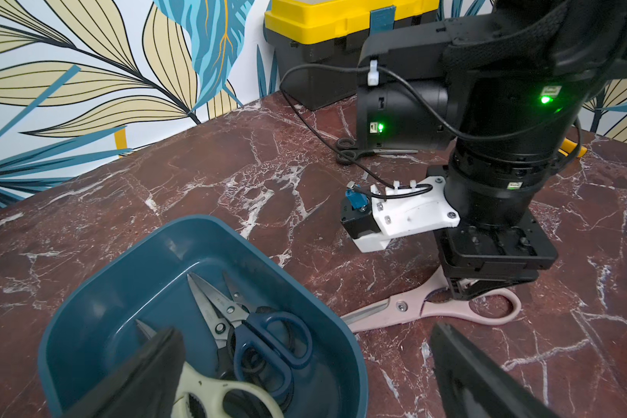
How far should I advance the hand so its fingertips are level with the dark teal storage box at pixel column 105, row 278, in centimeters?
12.0
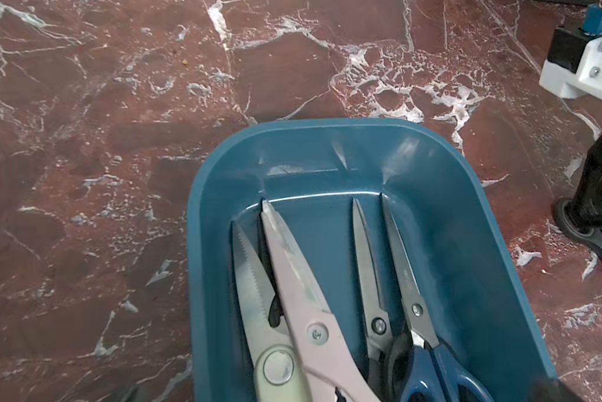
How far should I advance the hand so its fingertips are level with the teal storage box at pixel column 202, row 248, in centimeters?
8.6
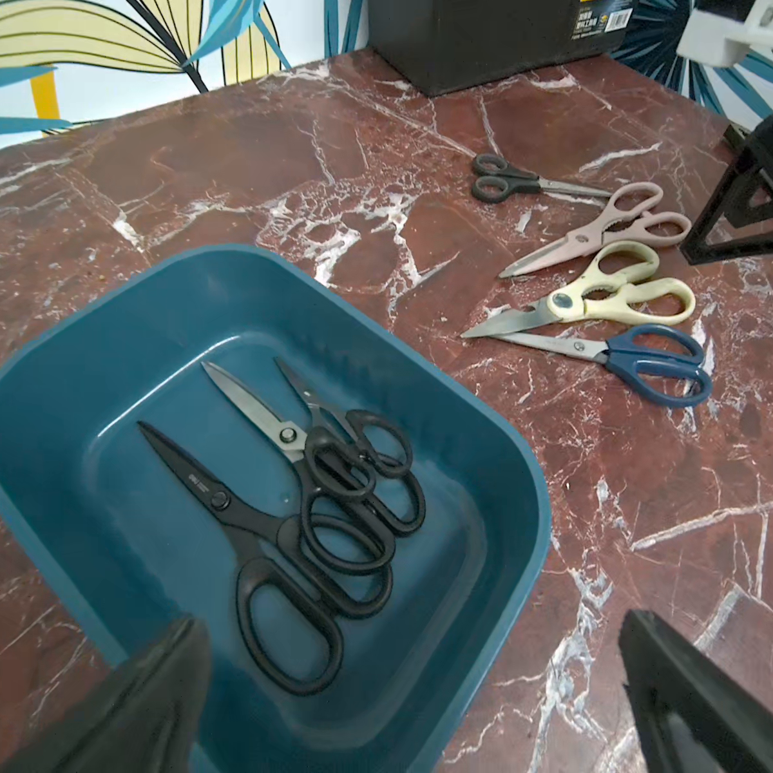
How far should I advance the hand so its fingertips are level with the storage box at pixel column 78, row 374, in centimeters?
14.5
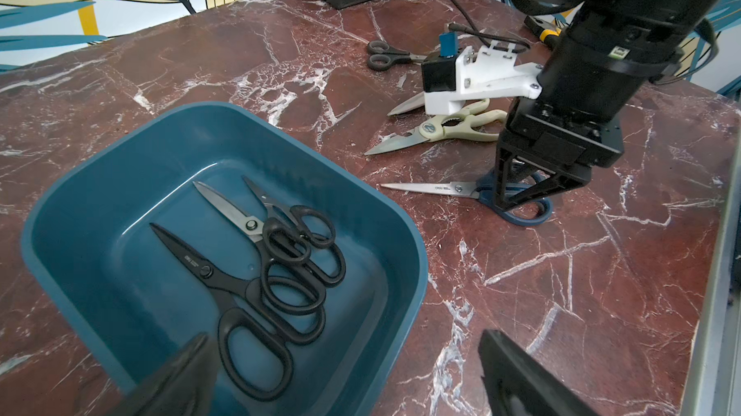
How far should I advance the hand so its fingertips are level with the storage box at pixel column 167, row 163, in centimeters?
16.9
